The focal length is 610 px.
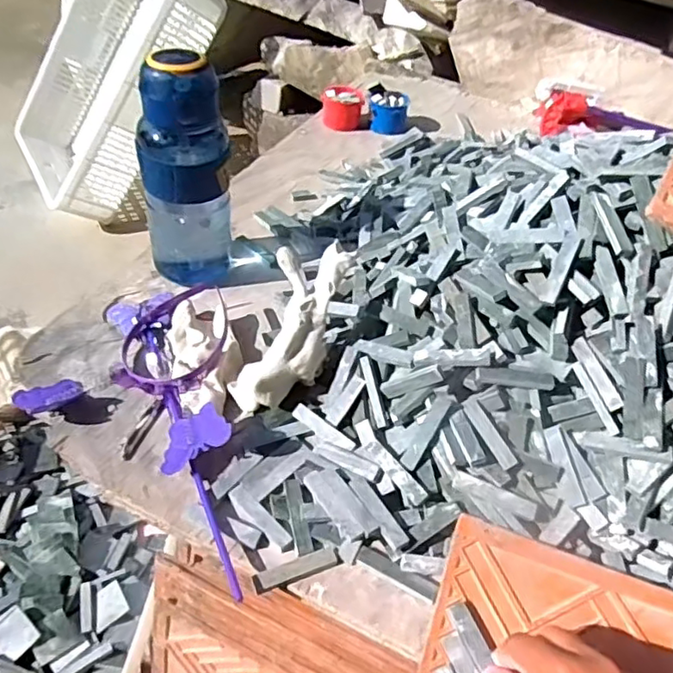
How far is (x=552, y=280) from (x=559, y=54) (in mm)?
665

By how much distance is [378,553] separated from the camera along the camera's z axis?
0.458 meters

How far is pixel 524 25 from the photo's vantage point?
0.971m

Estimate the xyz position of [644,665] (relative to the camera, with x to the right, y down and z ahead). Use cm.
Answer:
(20.0, 21.4, 39.4)

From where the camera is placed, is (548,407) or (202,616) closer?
(548,407)

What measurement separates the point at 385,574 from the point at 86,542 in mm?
551

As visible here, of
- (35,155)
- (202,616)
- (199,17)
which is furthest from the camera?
(35,155)

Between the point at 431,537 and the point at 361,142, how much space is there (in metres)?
0.628

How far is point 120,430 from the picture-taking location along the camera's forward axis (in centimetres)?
50.7

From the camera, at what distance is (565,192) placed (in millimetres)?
520

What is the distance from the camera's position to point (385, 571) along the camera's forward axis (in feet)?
1.472

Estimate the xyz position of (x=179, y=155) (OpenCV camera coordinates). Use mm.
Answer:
(-141, -163, 545)

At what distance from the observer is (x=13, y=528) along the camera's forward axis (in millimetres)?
815

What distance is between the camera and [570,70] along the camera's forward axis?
3.244ft

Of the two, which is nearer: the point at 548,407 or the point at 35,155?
the point at 548,407

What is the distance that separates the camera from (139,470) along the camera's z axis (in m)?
0.485

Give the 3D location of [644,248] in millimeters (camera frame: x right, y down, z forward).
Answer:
(239, -68, 471)

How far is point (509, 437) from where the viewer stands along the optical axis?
0.487 metres

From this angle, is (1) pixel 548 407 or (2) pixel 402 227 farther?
(2) pixel 402 227

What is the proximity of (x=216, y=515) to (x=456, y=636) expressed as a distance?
19.3 cm

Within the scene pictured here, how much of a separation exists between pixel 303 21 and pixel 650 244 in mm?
996

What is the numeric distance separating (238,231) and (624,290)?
42.8 centimetres

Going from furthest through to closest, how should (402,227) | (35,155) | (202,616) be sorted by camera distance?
1. (35,155)
2. (402,227)
3. (202,616)
